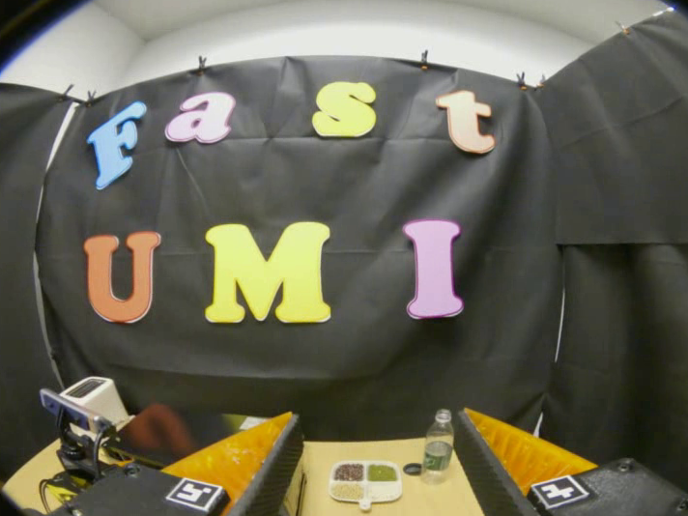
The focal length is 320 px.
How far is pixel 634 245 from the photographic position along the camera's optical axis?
50.7 cm

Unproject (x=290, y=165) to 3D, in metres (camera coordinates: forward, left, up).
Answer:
(0.863, 0.161, 0.310)

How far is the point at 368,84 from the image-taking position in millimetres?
904

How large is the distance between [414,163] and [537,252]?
49.3 centimetres

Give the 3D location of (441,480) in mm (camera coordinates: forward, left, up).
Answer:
(477, -201, -547)

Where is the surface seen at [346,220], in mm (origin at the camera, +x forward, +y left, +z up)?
(858, -6, 118)

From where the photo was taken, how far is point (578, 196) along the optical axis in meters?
0.715

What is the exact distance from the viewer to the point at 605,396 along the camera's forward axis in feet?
1.721

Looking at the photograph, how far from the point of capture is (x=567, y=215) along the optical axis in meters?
0.764

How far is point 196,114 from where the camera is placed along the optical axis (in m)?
0.831

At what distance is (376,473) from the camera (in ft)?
1.726

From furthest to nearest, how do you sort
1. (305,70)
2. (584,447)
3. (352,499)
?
(305,70), (584,447), (352,499)

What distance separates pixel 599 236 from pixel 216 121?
47.10 inches

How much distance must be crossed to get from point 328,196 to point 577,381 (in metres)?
0.971

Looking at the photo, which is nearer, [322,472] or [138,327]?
[322,472]

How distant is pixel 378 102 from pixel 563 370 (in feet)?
3.754

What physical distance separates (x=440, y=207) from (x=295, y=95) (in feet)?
2.074

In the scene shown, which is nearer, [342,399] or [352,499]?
[352,499]

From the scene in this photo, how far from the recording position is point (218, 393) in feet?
2.494

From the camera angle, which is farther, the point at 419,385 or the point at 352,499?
the point at 419,385

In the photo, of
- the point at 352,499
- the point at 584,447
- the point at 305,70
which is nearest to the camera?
the point at 352,499

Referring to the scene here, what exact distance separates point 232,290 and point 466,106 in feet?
3.321

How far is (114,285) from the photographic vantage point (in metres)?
0.774
